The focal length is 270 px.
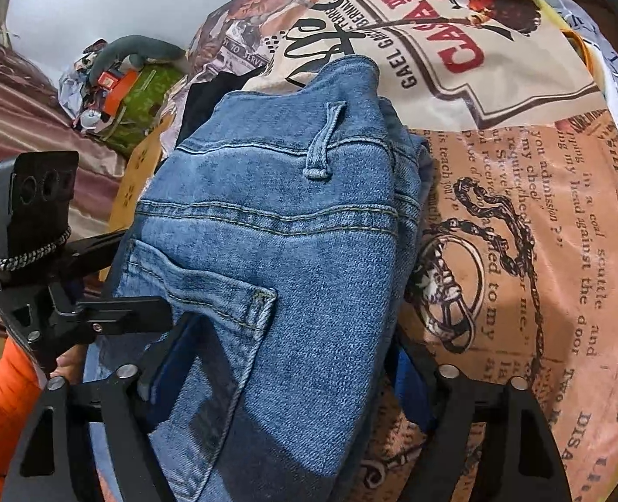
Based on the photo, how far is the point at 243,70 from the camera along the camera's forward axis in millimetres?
453

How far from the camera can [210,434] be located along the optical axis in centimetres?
8.8

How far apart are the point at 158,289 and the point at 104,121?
1721mm

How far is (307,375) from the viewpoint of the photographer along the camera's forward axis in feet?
0.270

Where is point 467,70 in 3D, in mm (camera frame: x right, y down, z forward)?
(126, -138, 146)

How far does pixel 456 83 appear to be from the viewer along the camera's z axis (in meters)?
0.155

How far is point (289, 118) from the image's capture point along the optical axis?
13.4 centimetres

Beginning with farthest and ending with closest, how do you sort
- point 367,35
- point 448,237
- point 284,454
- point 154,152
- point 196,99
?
point 154,152
point 196,99
point 367,35
point 448,237
point 284,454

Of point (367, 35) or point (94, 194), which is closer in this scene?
point (367, 35)

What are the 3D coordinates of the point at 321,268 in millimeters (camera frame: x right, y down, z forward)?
(4, 6, 94)

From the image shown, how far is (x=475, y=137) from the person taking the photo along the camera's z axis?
15.3 cm

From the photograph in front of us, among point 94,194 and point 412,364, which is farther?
point 94,194

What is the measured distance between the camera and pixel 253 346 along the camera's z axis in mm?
94

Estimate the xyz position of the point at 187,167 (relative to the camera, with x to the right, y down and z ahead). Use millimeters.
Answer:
(-74, -52, 148)

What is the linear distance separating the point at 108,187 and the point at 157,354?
183.5 centimetres

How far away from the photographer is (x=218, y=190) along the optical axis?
0.127m

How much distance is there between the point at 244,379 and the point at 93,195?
1.838 meters

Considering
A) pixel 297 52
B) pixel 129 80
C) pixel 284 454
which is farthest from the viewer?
pixel 129 80

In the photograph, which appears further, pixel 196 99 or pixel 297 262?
pixel 196 99

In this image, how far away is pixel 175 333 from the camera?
89 mm

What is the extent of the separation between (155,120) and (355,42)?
3.417 ft

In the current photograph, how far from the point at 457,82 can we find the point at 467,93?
12mm

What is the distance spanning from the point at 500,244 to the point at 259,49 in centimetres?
53.2
